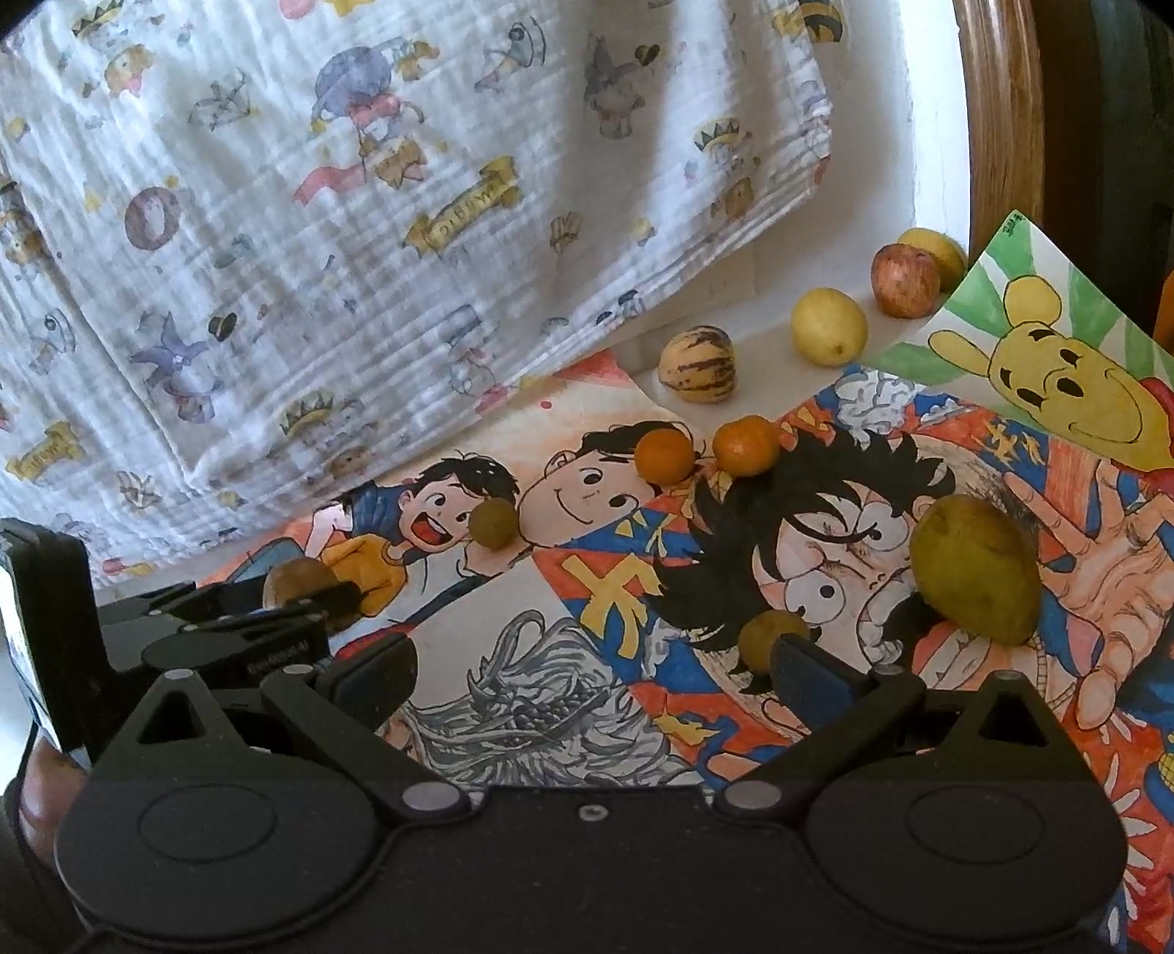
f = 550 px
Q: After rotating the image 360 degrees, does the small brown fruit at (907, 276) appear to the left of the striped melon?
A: no
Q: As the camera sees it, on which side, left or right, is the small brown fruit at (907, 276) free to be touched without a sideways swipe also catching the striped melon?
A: right
